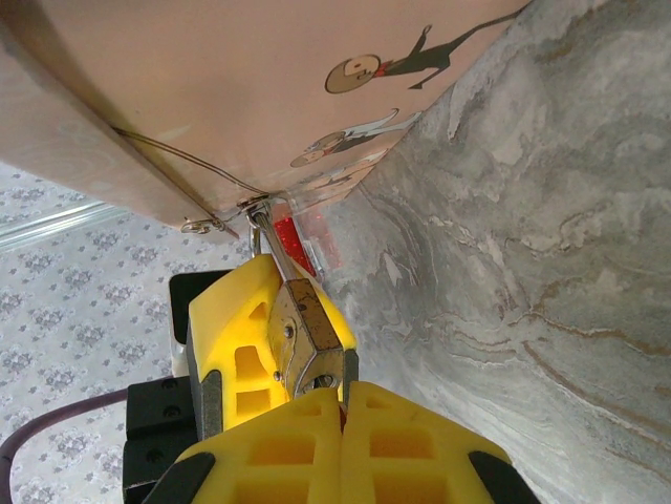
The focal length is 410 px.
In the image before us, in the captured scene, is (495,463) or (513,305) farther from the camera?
(513,305)

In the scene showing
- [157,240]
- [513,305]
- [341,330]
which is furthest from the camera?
[157,240]

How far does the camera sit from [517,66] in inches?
3.09

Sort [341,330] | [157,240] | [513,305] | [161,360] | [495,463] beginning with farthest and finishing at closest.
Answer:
1. [157,240]
2. [161,360]
3. [341,330]
4. [513,305]
5. [495,463]

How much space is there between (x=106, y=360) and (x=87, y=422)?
0.106 m

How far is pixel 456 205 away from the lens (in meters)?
0.122

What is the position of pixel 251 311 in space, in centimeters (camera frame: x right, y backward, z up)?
(-2.6, -12.4, -1.8)

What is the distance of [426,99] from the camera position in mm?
105

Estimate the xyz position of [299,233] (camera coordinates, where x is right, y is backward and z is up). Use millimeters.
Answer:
(-57, -620, 28)

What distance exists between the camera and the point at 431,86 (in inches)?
3.80

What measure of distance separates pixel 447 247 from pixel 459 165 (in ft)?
0.115

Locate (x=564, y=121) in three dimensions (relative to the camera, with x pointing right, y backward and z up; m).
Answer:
(0.040, -0.072, 0.023)

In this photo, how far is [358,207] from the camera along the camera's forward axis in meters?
0.236

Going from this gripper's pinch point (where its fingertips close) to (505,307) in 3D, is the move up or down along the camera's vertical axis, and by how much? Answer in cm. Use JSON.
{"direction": "up", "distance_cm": 2.0}

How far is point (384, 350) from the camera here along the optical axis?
316 mm

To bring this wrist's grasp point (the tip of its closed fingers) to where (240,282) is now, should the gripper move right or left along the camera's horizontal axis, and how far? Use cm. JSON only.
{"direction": "left", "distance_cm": 3.2}

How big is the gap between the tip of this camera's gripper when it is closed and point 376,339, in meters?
0.241

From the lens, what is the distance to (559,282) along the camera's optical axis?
0.089 m

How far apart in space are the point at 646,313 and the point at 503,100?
4.9cm

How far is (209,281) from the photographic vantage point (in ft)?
0.733

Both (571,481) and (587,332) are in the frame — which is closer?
(587,332)

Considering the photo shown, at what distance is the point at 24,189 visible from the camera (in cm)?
71.0

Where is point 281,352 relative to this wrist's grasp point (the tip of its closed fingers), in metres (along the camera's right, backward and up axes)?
(-0.018, -0.028, 0.006)

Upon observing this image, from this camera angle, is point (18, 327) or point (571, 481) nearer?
point (571, 481)

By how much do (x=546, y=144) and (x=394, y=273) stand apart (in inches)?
5.43

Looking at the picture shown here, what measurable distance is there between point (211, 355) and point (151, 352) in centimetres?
71.6

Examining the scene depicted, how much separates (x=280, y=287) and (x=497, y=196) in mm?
67
